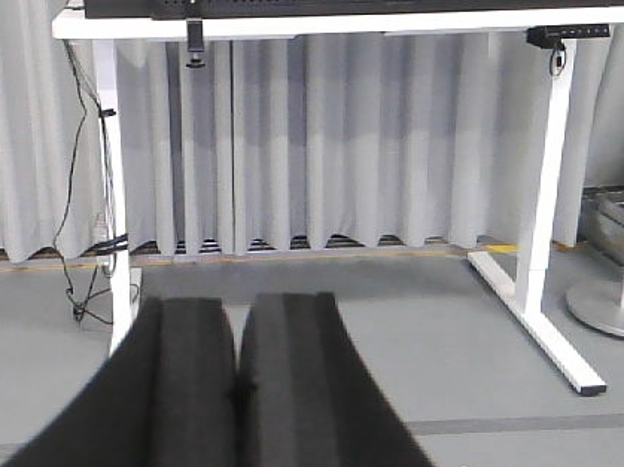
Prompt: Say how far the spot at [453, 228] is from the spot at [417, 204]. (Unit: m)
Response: 0.15 m

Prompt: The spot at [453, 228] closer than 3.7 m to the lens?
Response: yes

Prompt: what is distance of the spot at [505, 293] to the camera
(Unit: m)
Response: 2.13 m

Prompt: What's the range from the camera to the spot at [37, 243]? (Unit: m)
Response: 2.20 m

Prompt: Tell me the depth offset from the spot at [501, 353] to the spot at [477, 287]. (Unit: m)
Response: 0.30 m

